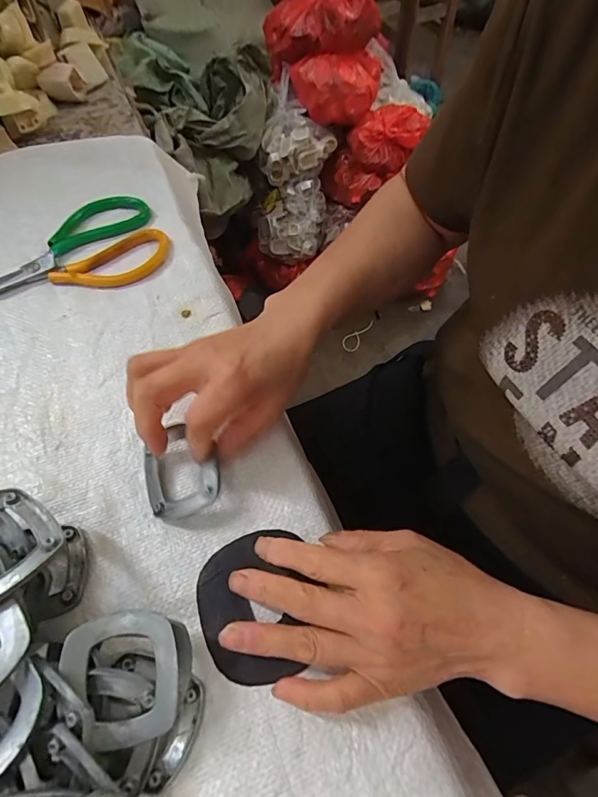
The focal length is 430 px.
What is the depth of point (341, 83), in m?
1.014
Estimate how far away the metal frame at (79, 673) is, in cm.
21.9
